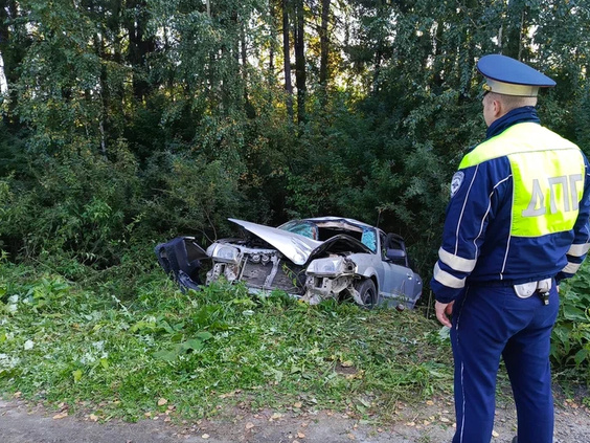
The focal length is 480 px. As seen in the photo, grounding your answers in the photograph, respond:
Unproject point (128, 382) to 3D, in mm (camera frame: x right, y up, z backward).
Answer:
(-1269, -1227, -3683)

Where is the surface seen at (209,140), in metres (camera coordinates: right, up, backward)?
(-1.83, 1.73, -10.33)

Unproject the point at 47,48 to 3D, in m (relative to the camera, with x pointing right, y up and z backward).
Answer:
(-5.14, 3.59, -10.08)

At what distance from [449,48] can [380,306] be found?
244 inches

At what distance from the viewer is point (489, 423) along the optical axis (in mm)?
2273

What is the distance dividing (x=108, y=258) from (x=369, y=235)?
479cm

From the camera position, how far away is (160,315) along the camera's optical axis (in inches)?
198

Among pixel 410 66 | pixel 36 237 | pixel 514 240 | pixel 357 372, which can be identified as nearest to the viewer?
pixel 514 240

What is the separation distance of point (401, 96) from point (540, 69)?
10.6 ft

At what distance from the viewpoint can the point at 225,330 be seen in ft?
15.0

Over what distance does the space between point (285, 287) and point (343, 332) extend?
125cm

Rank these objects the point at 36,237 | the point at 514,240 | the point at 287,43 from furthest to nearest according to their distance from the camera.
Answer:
the point at 287,43
the point at 36,237
the point at 514,240

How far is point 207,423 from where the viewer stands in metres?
3.23

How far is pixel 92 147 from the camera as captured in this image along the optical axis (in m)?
10.5

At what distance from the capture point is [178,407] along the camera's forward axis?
11.1ft

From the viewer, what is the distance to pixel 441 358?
4124 millimetres

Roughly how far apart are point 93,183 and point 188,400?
674cm

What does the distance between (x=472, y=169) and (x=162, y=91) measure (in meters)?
12.1

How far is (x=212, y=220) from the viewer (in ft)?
30.3

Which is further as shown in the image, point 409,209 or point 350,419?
point 409,209

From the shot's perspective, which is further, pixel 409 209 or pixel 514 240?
pixel 409 209

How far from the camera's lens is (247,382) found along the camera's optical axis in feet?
12.3

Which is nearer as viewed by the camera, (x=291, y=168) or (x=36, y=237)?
(x=36, y=237)
